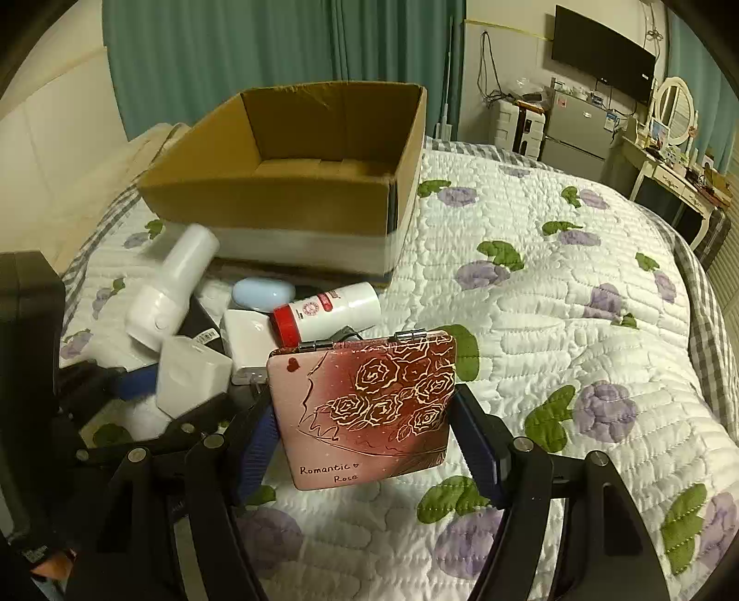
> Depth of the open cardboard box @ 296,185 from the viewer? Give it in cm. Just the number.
13.7
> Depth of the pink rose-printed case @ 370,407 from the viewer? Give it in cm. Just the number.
9.8
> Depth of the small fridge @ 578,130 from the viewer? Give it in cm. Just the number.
96.5
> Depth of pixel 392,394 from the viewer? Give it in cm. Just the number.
9.9
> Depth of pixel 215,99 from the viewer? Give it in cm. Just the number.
87.7
